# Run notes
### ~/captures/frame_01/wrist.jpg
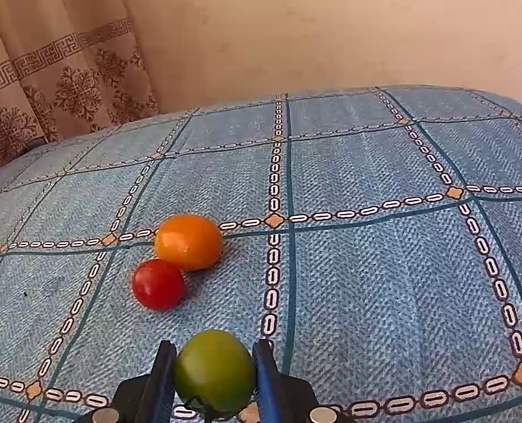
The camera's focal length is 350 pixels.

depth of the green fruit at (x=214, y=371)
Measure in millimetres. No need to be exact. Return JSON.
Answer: {"result_mm": 97}
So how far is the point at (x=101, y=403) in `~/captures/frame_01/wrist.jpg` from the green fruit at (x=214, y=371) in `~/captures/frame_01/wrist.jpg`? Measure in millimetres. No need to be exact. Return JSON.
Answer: {"result_mm": 88}
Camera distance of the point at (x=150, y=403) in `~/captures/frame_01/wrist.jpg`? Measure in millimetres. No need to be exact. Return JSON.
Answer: {"result_mm": 76}
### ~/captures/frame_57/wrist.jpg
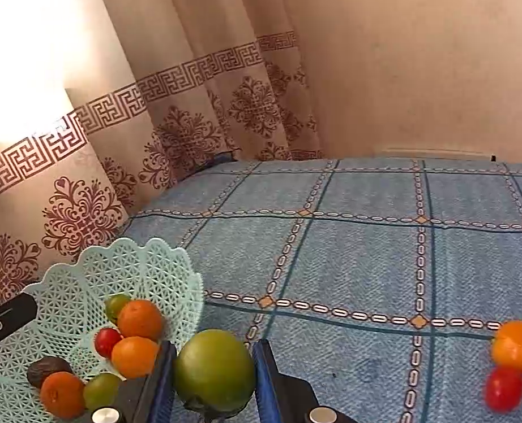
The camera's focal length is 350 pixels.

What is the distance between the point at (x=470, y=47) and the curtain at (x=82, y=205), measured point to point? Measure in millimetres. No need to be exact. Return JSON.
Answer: {"result_mm": 1018}
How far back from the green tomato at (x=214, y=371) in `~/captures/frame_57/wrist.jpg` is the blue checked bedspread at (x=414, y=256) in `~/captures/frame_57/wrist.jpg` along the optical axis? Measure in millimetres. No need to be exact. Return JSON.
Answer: {"result_mm": 193}
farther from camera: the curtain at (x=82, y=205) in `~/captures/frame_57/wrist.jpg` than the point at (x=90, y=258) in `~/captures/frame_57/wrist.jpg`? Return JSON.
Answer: {"result": true}
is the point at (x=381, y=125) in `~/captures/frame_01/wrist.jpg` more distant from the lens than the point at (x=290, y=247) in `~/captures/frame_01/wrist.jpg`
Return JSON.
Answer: {"result": true}
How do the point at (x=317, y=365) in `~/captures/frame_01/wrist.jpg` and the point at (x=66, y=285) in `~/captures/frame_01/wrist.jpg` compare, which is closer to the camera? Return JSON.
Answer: {"result": "point at (x=317, y=365) in `~/captures/frame_01/wrist.jpg`"}
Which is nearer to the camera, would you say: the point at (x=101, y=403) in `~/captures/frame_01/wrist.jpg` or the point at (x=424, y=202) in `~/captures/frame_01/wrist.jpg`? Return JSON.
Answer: {"result": "point at (x=101, y=403) in `~/captures/frame_01/wrist.jpg`"}
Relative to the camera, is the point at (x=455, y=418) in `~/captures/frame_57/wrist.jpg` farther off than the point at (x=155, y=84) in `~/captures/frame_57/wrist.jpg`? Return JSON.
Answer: {"result": false}
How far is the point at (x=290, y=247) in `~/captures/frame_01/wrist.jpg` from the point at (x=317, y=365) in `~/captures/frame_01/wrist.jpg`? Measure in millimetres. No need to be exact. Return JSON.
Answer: {"result_mm": 80}
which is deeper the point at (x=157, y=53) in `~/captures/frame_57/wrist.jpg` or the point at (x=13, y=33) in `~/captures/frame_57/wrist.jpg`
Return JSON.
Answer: {"result": "point at (x=157, y=53) in `~/captures/frame_57/wrist.jpg`"}
